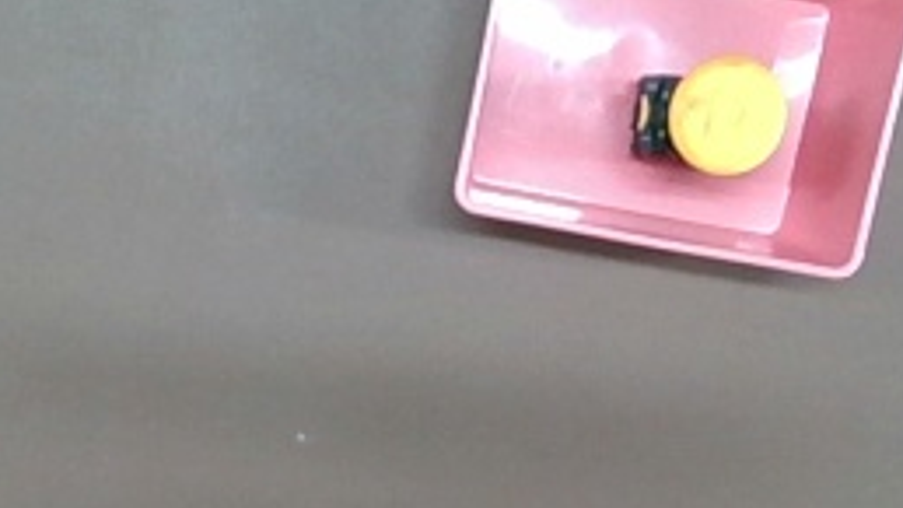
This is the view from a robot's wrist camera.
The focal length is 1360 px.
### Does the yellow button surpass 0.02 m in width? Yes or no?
Yes

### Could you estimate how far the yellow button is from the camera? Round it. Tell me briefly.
Roughly 0.45 m.

